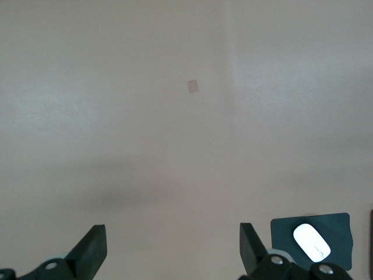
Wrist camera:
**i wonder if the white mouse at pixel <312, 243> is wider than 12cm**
Nope

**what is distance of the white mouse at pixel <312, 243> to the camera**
57.0cm

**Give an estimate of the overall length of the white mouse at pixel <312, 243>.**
10.6cm

